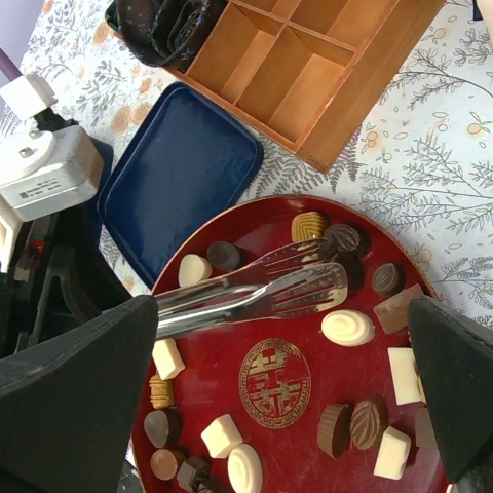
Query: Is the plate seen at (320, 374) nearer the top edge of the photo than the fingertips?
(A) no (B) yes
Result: A
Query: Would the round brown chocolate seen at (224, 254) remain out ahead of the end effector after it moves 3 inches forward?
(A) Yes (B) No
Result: A
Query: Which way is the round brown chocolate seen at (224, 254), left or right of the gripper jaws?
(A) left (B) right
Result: A
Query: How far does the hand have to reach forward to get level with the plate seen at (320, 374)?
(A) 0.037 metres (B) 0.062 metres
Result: B
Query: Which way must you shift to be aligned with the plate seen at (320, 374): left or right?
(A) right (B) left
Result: A
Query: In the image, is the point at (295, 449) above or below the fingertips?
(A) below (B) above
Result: A
